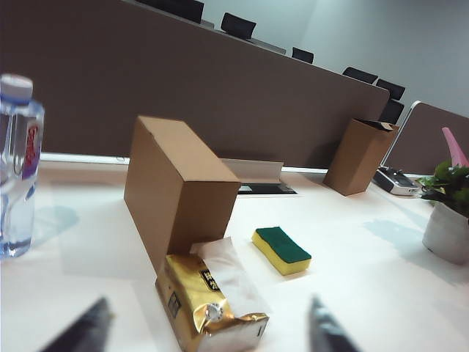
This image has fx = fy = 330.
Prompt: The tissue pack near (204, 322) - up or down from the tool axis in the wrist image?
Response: Down

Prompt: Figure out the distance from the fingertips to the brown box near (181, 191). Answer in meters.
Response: Around 0.347 m

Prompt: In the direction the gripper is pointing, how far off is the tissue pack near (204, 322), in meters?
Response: Around 0.191 m

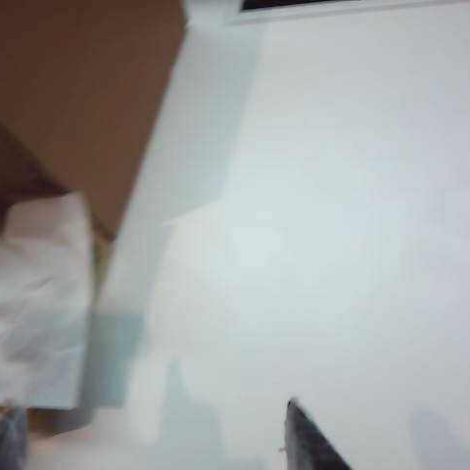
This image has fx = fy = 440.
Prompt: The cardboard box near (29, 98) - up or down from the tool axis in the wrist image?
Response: Up

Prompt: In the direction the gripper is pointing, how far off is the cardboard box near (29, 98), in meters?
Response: Around 0.184 m

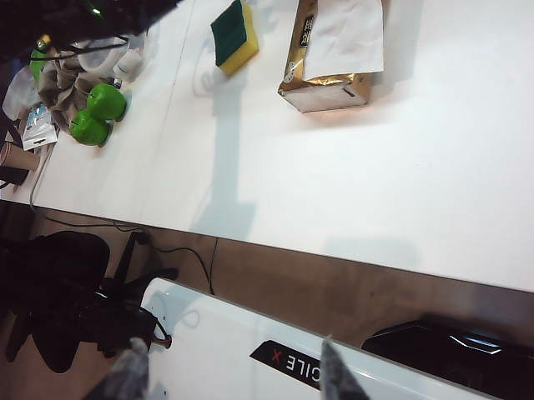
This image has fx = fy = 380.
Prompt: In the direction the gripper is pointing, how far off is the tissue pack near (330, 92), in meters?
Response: Around 0.360 m

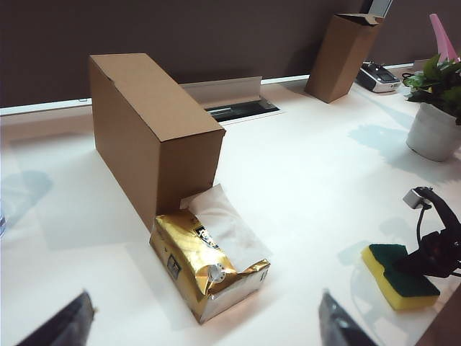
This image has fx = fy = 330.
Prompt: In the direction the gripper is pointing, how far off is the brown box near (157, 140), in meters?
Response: Around 0.278 m

